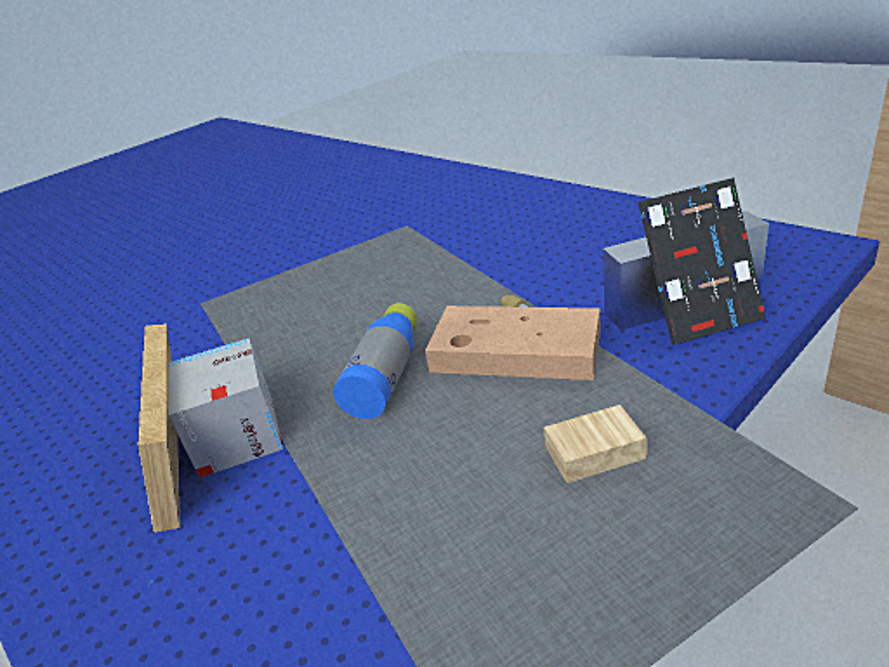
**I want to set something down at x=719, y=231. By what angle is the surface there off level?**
61°.

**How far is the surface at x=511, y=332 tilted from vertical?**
90°.

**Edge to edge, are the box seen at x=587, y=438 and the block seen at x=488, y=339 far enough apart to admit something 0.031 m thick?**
Yes.

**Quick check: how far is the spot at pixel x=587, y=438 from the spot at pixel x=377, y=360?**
0.173 m.

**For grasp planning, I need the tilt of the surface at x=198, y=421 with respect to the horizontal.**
90°.

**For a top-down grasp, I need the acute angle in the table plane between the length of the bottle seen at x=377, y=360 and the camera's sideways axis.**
76°.

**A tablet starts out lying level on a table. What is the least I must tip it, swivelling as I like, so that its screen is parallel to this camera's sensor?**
57°.

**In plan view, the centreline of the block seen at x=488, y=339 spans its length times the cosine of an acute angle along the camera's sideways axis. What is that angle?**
15°.

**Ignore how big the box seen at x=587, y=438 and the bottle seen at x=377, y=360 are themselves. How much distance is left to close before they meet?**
0.124 m.

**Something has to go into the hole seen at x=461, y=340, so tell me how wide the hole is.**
0.018 m.

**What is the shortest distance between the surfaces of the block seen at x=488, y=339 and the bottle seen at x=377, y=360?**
0.015 m.

